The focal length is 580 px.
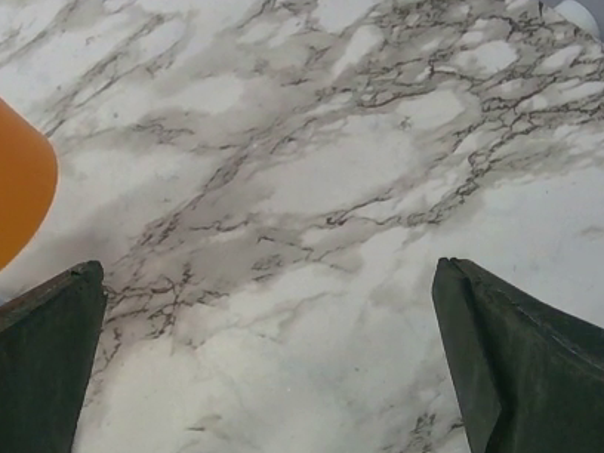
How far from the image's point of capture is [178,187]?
0.303 meters

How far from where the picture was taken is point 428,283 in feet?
0.790

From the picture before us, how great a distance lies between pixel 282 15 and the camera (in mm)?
351

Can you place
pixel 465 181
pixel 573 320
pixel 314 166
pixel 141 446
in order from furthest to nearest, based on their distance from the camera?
pixel 314 166, pixel 465 181, pixel 141 446, pixel 573 320

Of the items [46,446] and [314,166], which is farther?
[314,166]

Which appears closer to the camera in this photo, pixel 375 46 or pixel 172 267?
pixel 172 267

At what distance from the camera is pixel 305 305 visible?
0.821 ft

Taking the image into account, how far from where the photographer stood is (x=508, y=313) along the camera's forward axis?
10.8 cm

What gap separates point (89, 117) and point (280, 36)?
12.7 centimetres

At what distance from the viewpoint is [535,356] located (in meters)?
0.096

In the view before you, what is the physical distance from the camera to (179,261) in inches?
10.99

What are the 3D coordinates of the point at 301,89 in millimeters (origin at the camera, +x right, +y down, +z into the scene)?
(0, -75, 315)

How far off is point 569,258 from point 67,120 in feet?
0.954

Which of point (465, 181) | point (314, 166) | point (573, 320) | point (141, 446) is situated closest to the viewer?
point (573, 320)

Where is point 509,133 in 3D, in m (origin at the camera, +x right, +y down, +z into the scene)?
(0.096, -0.043, 0.266)

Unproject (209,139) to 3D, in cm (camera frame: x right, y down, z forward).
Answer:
(-5.0, -4.7, 31.4)

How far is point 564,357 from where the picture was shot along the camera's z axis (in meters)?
0.085

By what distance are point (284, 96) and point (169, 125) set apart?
6.9 centimetres

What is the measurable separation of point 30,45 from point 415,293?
13.20 inches

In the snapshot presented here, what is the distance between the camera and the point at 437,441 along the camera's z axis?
0.211 meters

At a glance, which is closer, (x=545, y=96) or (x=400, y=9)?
(x=545, y=96)

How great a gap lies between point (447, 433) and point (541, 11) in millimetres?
219

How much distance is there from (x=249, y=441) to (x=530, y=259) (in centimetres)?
13.3
